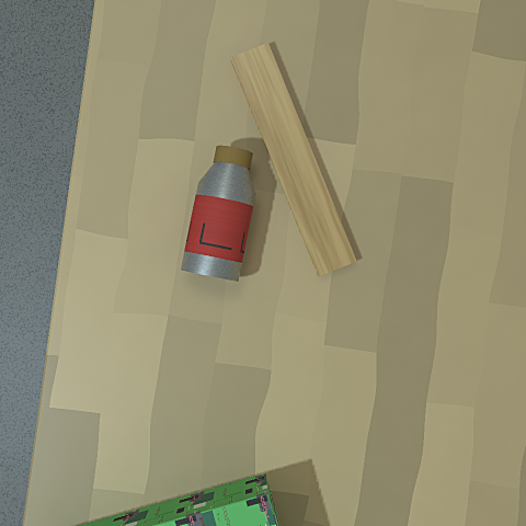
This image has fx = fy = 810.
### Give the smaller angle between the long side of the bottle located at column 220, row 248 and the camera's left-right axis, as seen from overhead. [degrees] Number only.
79

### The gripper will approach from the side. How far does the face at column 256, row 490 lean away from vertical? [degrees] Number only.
0

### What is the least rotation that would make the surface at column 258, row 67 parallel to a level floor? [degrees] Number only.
0

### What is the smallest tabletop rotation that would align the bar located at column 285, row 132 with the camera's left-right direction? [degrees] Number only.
68

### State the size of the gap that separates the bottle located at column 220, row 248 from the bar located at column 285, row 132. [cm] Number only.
1.6

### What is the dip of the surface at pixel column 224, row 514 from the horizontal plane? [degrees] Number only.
0

